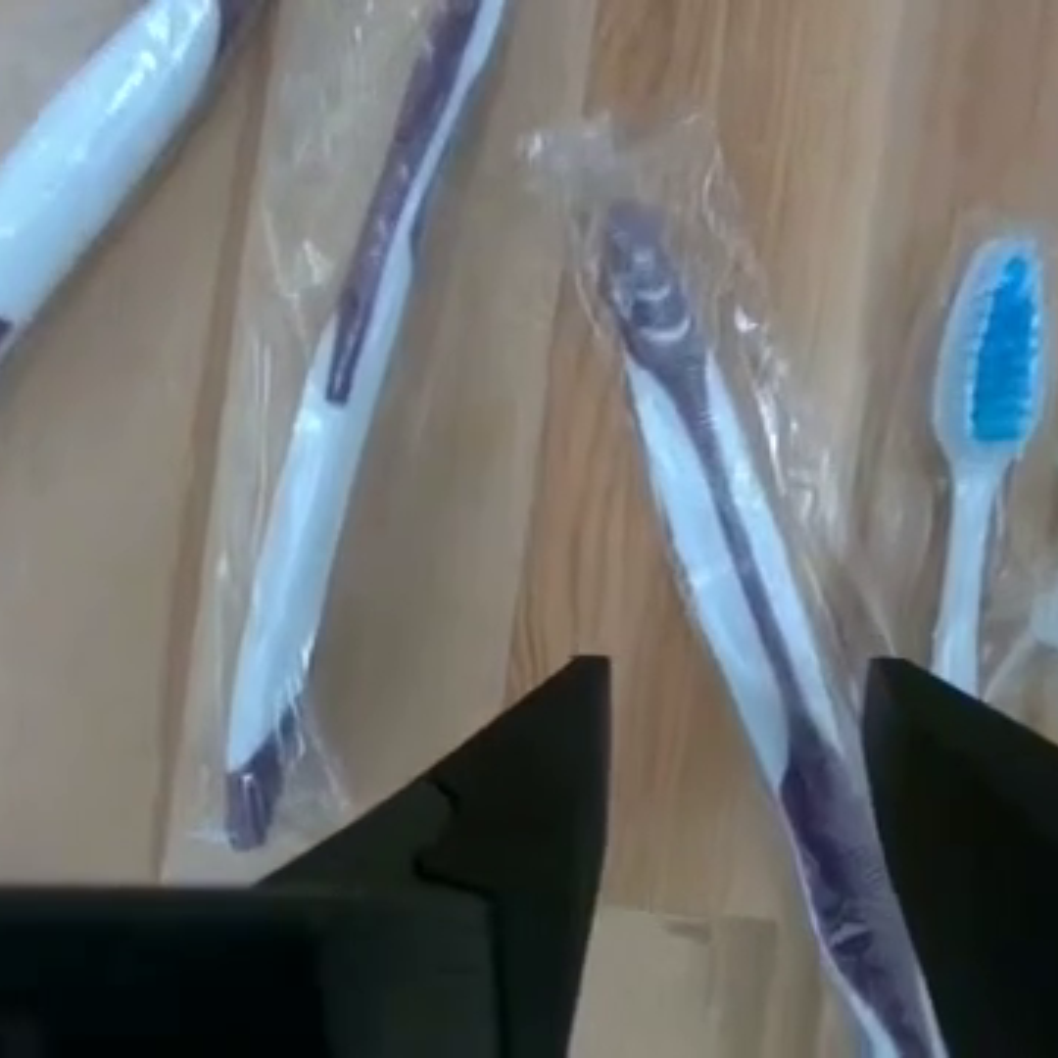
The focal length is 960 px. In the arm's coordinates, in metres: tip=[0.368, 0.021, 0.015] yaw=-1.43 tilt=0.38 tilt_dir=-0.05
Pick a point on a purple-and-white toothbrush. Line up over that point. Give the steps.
Purple-and-white toothbrush: at (721, 636)
Going straight down, the gripper lands at: (707, 666)
Offset right in the picture ≈ 0.003 m
Offset up in the picture ≈ 0.004 m
Picture right, in the arm's axes = (cos(yaw), sin(yaw)) = (cos(-1.43), sin(-1.43)) = (0.140, -0.990)
Picture up, in the arm's axes = (-sin(yaw), cos(yaw)) = (0.990, 0.140)
Move = offset right × picture right + offset up × picture up = 0.003 × (0.140, -0.990) + 0.004 × (0.990, 0.140) = (0.004, -0.002) m
Target = tip + move = (0.368, 0.021) + (0.004, -0.002) = (0.372, 0.019) m
Distance to move = √(0.004² + (-0.002)²) = 0.004 m
Lined up to begin with (within 0.02 m)? 0.004 < 0.02, so yes
